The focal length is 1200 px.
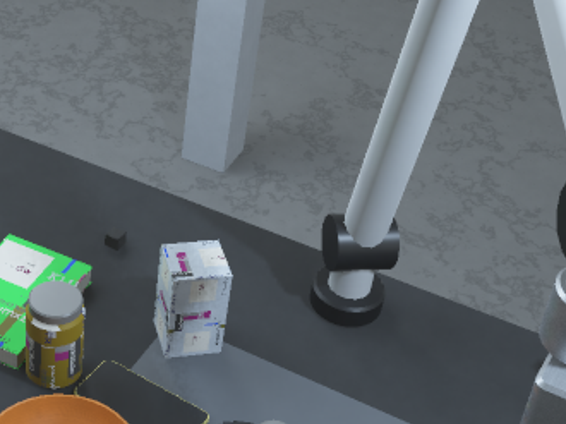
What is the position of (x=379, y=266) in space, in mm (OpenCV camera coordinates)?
(124, 71, 1557)

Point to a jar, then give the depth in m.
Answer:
(54, 333), 1.374 m

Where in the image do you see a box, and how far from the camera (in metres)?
(192,297), 1.452 metres

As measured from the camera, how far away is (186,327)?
1480 mm

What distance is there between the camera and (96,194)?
5.731ft

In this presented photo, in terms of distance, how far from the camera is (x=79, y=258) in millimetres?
1632

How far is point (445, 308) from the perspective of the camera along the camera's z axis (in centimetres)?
165.8

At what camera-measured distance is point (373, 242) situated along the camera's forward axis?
5.010ft

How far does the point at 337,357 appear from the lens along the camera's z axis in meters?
1.552

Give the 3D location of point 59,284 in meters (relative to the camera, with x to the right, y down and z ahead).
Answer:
(-0.266, 0.086, 1.405)

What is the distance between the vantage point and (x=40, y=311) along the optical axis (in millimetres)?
1365

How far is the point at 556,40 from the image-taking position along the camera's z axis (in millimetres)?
991
